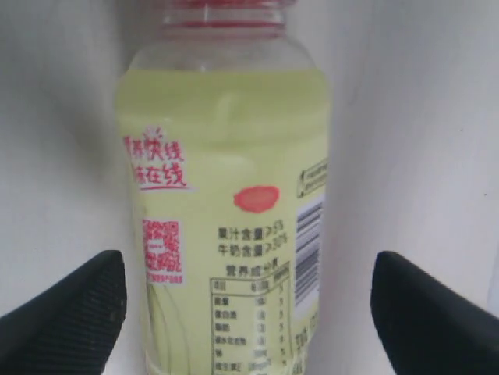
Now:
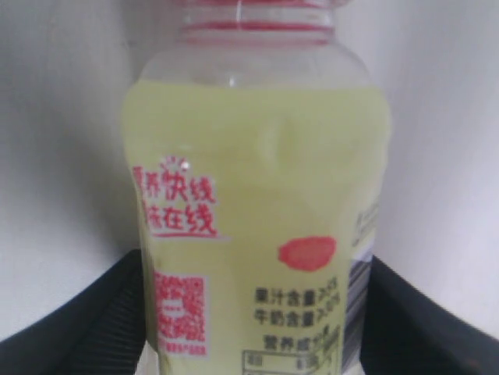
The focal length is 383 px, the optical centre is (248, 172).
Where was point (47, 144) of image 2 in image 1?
[53, 126]
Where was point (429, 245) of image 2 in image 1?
[392, 220]
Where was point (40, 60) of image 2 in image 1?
[46, 56]
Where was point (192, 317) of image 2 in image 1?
[171, 253]
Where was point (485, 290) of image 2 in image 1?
[449, 263]
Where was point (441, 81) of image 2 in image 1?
[396, 73]
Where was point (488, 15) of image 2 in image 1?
[437, 13]
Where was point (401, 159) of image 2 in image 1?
[361, 142]
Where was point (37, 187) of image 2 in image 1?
[45, 161]
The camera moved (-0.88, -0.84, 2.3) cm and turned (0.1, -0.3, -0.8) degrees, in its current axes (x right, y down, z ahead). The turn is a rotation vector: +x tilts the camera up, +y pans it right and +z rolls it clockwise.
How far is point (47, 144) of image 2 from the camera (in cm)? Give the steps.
Same point in image 1: (53, 126)
Lens distortion: small
Without the rotation = (53, 126) rotated by (-0.1, 0.3, 0.8) degrees = (56, 124)
Parallax in y = 124 − 144 = -20 px
Pixels from centre = 124 − 172 = -48 px
Depth = (focal length × move down − pixels from centre × move ahead) ÷ parallax = (383 × (-0.84) − (-48) × 2.3) ÷ (-20) = (-321.72 − (-110.4)) ÷ (-20) = -211.32 ÷ (-20) = 10.6 cm
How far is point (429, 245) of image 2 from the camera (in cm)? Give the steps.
Same point in image 1: (392, 220)
Lens distortion: small
Without the rotation = (392, 220) rotated by (-0.1, 0.3, 0.8) degrees = (394, 223)
Parallax in x = 394 − 429 = -35 px
Pixels from centre = 394 − 248 = 146 px
Depth = (focal length × move right − pixels from centre × move ahead) ÷ parallax = (383 × (-0.88) − 146 × 2.3) ÷ (-35) = (-337.04 − 335.8) ÷ (-35) = -672.84 ÷ (-35) = 19.2 cm
